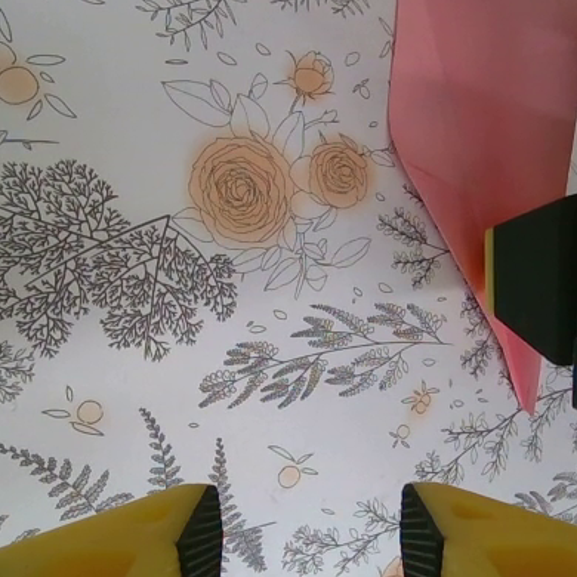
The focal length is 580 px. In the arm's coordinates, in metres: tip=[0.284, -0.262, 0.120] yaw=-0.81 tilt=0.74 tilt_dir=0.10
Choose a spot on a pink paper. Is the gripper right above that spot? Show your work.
Pink paper: at (491, 30)
Spot straight below the gripper: (152, 437)
Gap right in the image: about 0.142 m
Gap up in the image: about 0.166 m
Image right, in the arm's axes = (cos(yaw), sin(yaw)) = (cos(-0.81), sin(-0.81)) = (0.689, -0.724)
Image up, in the arm's axes = (-sin(yaw), cos(yaw)) = (0.724, 0.689)
Move = gap right * image right + gap up * image up = 0.142 * (0.689, -0.724) + 0.166 * (0.724, 0.689) = (0.218, 0.012) m
Target = tip + move = (0.284, -0.262) + (0.218, 0.012) = (0.502, -0.250) m
Length of the move = sqrt(0.218^2 + 0.012^2) = 0.218 m
Lined up (within 0.02 m)? 0.218 >= 0.02, so no
